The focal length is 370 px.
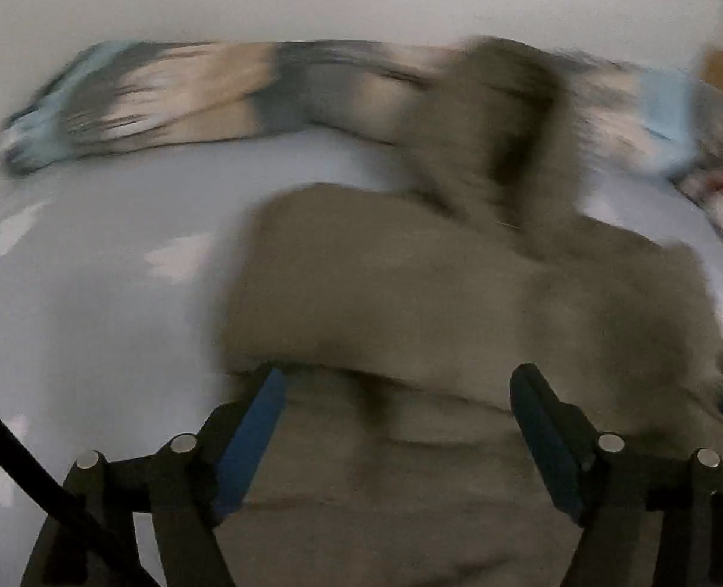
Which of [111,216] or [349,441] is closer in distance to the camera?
[349,441]

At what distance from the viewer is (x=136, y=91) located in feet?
1.689

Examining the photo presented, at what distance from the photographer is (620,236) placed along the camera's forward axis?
1.295ft

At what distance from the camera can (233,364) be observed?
24.9 centimetres

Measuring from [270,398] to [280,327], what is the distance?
13.8 cm

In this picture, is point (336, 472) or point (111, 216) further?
point (111, 216)

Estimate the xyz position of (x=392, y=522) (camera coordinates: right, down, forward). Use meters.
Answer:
(0.014, 0.132, 0.181)

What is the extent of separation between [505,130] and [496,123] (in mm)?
17

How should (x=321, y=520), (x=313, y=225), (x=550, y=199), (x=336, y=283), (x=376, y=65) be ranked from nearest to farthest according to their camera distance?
(x=321, y=520) → (x=336, y=283) → (x=313, y=225) → (x=550, y=199) → (x=376, y=65)

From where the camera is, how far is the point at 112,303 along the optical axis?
31.8 centimetres

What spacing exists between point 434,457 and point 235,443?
0.511 feet

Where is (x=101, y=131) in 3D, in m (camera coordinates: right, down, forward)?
(-0.479, -0.277, 0.491)

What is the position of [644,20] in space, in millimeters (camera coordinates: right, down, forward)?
(851, -838, 628)

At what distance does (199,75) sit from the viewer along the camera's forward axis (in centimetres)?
53.8

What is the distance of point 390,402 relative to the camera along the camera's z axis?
21.6 cm

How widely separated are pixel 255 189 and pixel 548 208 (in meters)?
0.375

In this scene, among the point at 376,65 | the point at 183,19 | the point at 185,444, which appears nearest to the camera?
the point at 185,444

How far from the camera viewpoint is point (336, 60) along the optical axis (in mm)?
504

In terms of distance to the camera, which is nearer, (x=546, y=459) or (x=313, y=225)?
(x=546, y=459)

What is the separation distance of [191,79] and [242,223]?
1.209 ft

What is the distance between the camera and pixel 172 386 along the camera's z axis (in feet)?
0.874

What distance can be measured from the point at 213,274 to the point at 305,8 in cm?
83.7

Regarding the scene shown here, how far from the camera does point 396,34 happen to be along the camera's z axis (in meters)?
0.808
